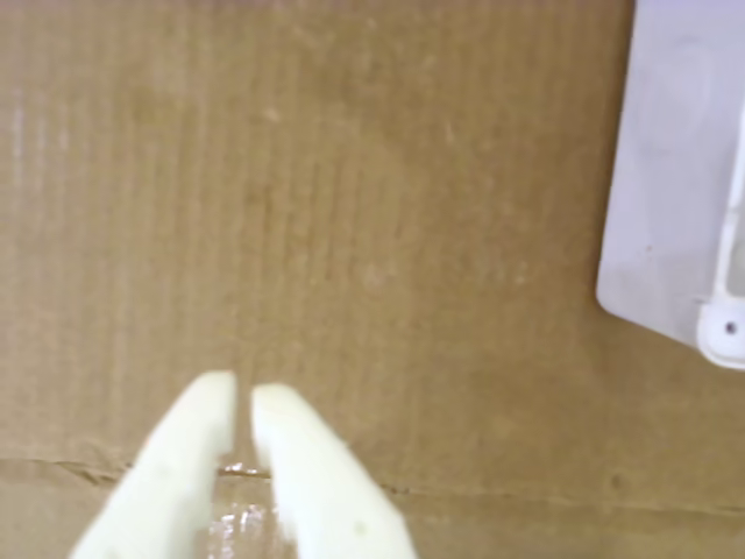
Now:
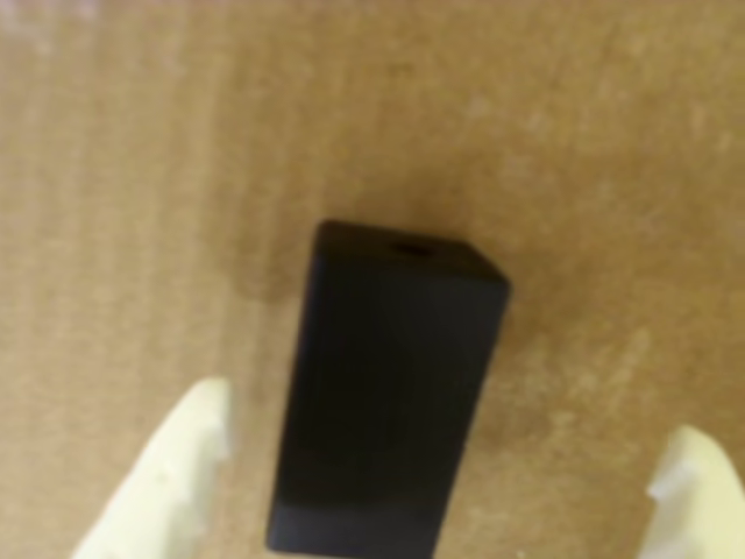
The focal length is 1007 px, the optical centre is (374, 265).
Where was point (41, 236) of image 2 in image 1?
out of view
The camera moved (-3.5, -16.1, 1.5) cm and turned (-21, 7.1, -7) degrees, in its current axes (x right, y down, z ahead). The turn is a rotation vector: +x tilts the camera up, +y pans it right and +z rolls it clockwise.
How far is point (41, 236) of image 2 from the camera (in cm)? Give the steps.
Same point in image 1: out of view, so can't triangulate
Depth ≈ 12.5 cm
